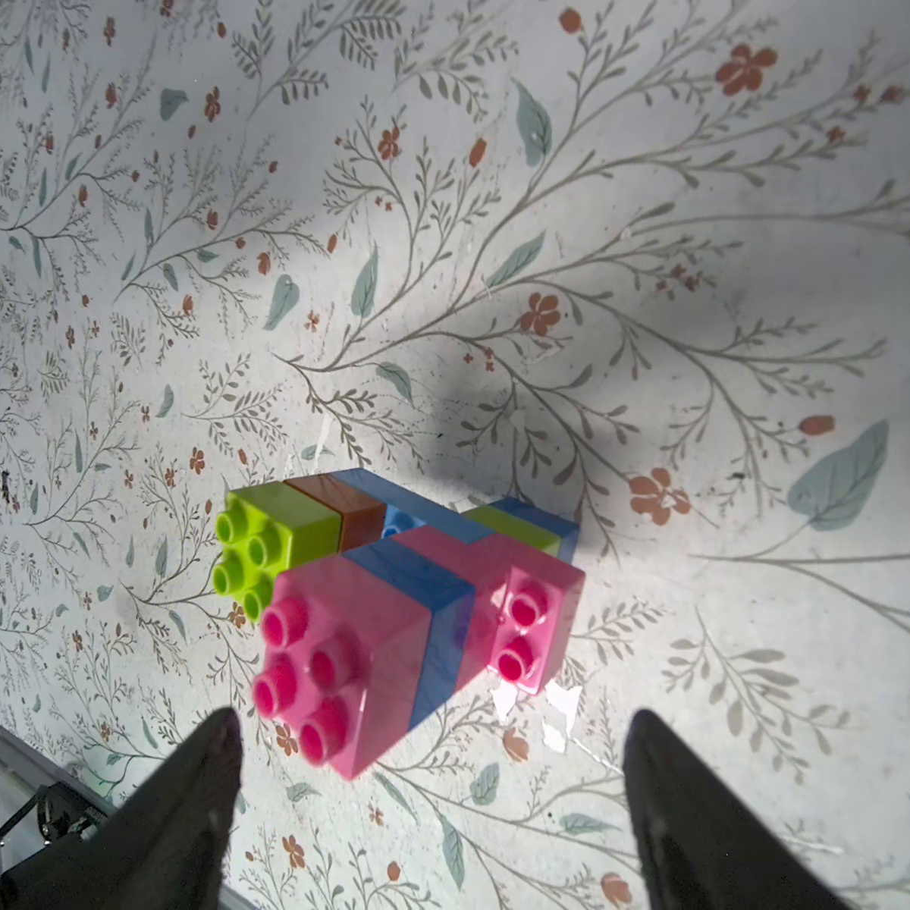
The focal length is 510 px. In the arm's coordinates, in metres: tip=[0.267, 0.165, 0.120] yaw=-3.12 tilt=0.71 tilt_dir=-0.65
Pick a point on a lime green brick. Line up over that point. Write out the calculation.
Lime green brick: pixel (274, 525)
Spot straight below the gripper: (551, 636)
Gap right in the image ≈ -0.071 m
Gap up in the image ≈ 0.026 m
Image right, in the arm's axes = (cos(yaw), sin(yaw)) = (cos(-3.12), sin(-3.12)) = (-1.000, -0.022)
Image up, in the arm's axes = (-sin(yaw), cos(yaw)) = (0.022, -1.000)
Move = gap right · image right + gap up · image up = -0.071 · (-1.000, -0.022) + 0.026 · (0.022, -1.000) = (0.072, -0.024) m
Target = tip + move = (0.267, 0.165) + (0.072, -0.024) = (0.339, 0.141) m
Length of the move = √(0.072² + (-0.024)²) = 0.076 m
Lined up before moving (within 0.02 m)? 0.076 ≥ 0.02, so no
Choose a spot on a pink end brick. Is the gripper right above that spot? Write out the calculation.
Pink end brick: pixel (346, 633)
Spot straight below the gripper: (551, 636)
Gap right in the image ≈ -0.024 m
Gap up in the image ≈ 0.014 m
Image right, in the arm's axes = (cos(yaw), sin(yaw)) = (cos(-3.12), sin(-3.12)) = (-1.000, -0.022)
Image up, in the arm's axes = (-sin(yaw), cos(yaw)) = (0.022, -1.000)
Move = gap right · image right + gap up · image up = -0.024 · (-1.000, -0.022) + 0.014 · (0.022, -1.000) = (0.024, -0.013) m
Target = tip + move = (0.267, 0.165) + (0.024, -0.013) = (0.291, 0.152) m
Length of the move = √(0.024² + (-0.013)²) = 0.027 m
Lined up (within 0.02 m)? 0.027 ≥ 0.02, so no
